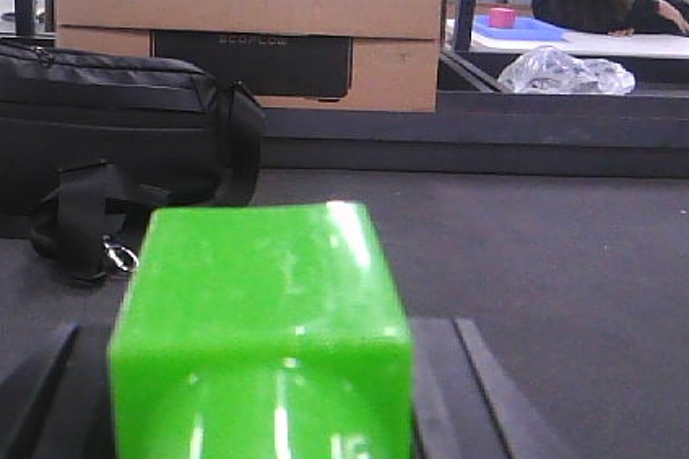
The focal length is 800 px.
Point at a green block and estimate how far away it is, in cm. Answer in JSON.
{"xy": [260, 344], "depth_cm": 8.1}
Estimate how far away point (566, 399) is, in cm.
52.3
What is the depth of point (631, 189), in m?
0.93
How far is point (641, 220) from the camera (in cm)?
83.7
